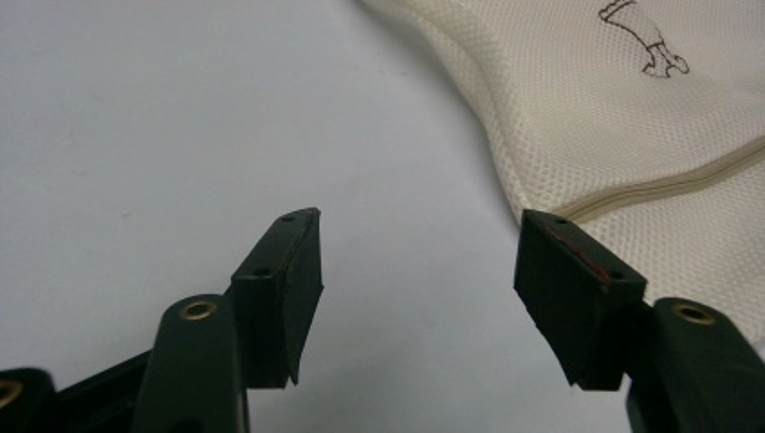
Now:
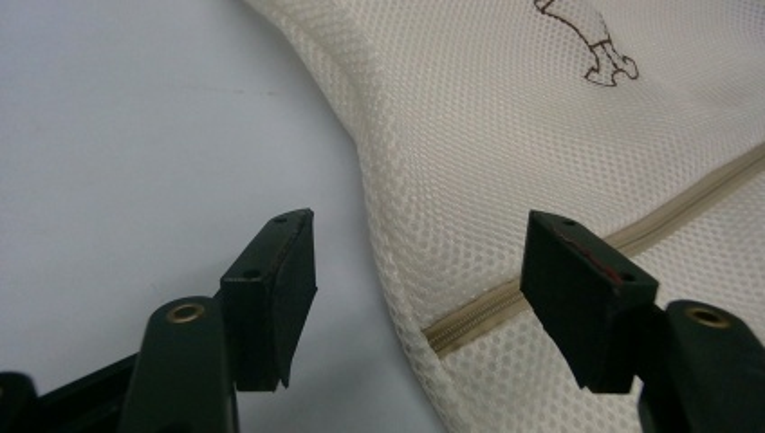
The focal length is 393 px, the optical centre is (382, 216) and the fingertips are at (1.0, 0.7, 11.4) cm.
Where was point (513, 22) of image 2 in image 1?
[582, 28]
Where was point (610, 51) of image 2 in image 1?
[664, 51]
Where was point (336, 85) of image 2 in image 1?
[462, 65]
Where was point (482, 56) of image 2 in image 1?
[558, 52]
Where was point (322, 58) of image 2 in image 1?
[450, 45]
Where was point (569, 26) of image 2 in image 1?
[628, 31]
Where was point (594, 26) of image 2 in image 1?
[649, 31]
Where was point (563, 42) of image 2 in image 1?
[624, 44]
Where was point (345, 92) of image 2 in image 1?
[469, 70]
